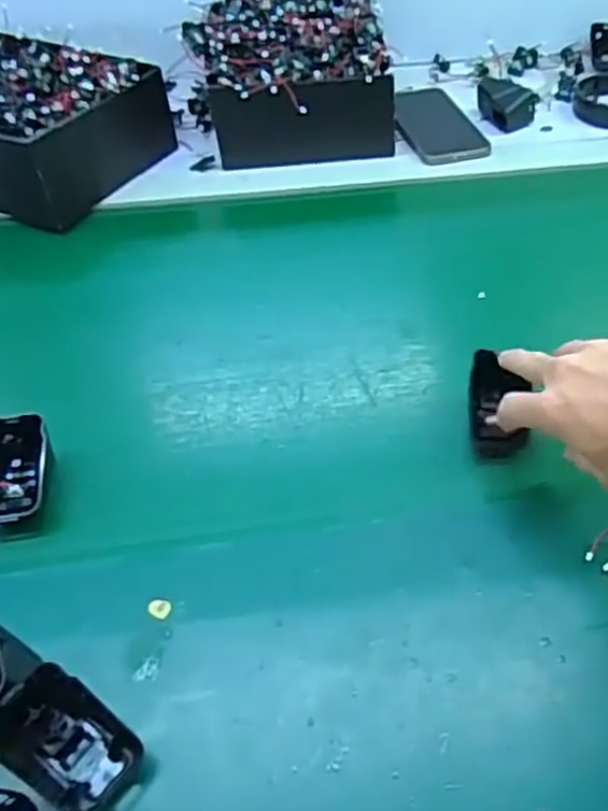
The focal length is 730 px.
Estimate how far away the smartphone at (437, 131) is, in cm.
80.7
